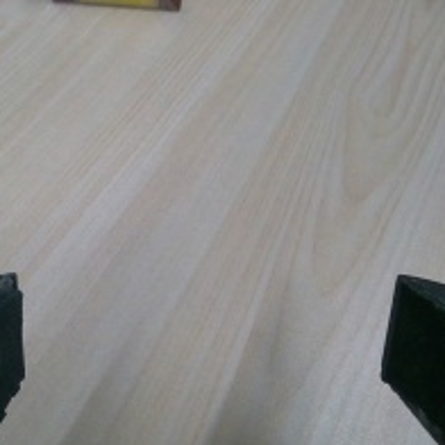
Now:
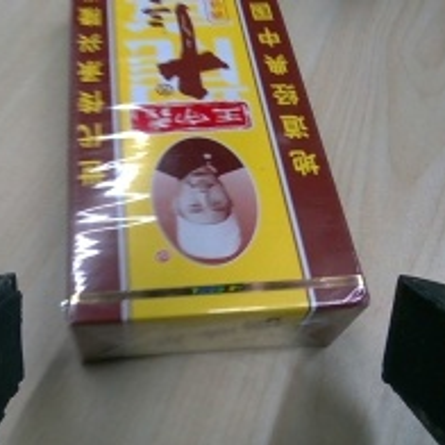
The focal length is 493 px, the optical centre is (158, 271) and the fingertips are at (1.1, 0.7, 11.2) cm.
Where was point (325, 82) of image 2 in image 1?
[297, 120]
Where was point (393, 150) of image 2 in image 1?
[347, 177]
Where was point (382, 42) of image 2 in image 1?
[344, 93]
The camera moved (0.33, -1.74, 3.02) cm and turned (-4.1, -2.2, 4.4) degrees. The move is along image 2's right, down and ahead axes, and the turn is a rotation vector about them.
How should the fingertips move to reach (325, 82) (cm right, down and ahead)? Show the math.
Match in image 1: (297, 120)
Lens distortion: small, but there's too little parallax to triangulate reliably
Depth ≈ 15.5 cm
Right of the camera = (x − centre x) × depth ÷ focal length = (325 − 158) × 15.5 ÷ 493 = 5.3 cm
Down from the camera = (y − centre y) × depth ÷ focal length = (82 − 271) × 15.5 ÷ 493 = -5.9 cm
From the fingertips = (right, down, depth) − fingertips = (5.3, -5.9, 15.5) − (1.1, 0.7, 11.2) = (4.2, -6.6, 4.3) cm
Between the fingers? no
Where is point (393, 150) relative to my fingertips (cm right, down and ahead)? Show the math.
Match in image 1: (347, 177)
Lens distortion: small
Without the rotation = (347, 177) rotated by (4.1, 2.2, -4.4) degrees = (363, 123)
Shift in x = 363 − 393 = -30 px
Pixels from centre = 363 − 158 = 205 px
Depth = (focal length × move right − pixels from centre × move ahead) ÷ shift = (493 × 0.33 − 205 × 3.02) ÷ (-30) = (162.69 − 619.1) ÷ (-30) = -456.41 ÷ (-30) = 15.2 cm
Right of the camera = (x − centre x) × depth ÷ focal length = (393 − 158) × 15.2 ÷ 493 = 7.2 cm
Down from the camera = (y − centre y) × depth ÷ focal length = (150 − 271) × 15.2 ÷ 493 = -3.7 cm
From the fingertips = (right, down, depth) − fingertips = (7.2, -3.7, 15.2) − (1.1, 0.7, 11.2) = (6.1, -4.4, 4.0) cm
Between the fingers? no
